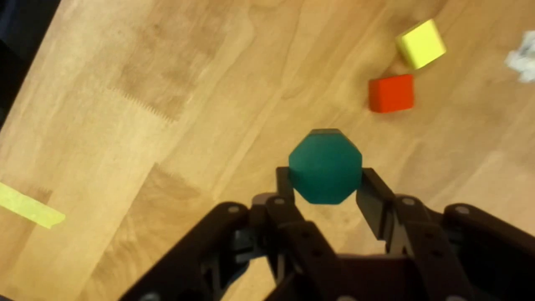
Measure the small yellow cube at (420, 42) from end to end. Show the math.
True span ≈ 3.6 cm
Endpoints: (412, 28), (431, 61)
Apparent span = √((431 - 412)² + (61 - 28)²) = 38 px
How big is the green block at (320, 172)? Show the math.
True span ≈ 3.7 cm
Endpoints: (300, 193), (351, 142)
Apparent span = √((351 - 300)² + (193 - 142)²) = 72 px
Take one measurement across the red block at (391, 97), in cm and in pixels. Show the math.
True span ≈ 3.2 cm
Endpoints: (388, 77), (394, 111)
Apparent span = √((394 - 388)² + (111 - 77)²) = 35 px
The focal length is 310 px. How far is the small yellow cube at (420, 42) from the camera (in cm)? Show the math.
Distance from the camera = focal length · true span / apparent span = 310 · 3.6 / 38 = 29.4 cm
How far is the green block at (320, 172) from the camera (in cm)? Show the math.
Distance from the camera = focal length · true span / apparent span = 310 · 3.7 / 72 = 15.9 cm
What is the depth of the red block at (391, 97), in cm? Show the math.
Distance from the camera = focal length · true span / apparent span = 310 · 3.2 / 35 = 28.3 cm
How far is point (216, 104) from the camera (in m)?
0.32
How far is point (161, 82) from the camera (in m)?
0.31
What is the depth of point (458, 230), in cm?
11.4
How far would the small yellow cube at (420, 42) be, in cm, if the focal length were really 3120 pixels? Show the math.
Distance from the camera = focal length · true span / apparent span = 3120 · 3.6 / 38 = 295.6 cm
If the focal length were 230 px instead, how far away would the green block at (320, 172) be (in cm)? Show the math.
Distance from the camera = focal length · true span / apparent span = 230 · 3.7 / 72 = 11.8 cm
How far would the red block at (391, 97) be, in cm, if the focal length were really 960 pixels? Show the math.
Distance from the camera = focal length · true span / apparent span = 960 · 3.2 / 35 = 87.8 cm
